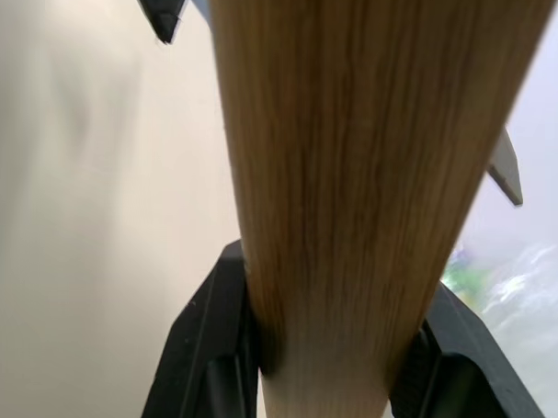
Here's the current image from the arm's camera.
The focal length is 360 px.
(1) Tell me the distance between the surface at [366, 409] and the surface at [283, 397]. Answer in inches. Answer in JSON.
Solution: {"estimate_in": 0.7}
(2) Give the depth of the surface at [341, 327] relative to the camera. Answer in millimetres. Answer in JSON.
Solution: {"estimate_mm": 58}
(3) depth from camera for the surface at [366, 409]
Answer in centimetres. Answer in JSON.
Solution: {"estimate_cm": 7.5}
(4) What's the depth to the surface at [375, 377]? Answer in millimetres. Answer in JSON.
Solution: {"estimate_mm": 67}
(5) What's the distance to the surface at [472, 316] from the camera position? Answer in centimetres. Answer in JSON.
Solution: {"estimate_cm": 6.4}
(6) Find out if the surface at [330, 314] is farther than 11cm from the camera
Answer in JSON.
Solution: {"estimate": false}
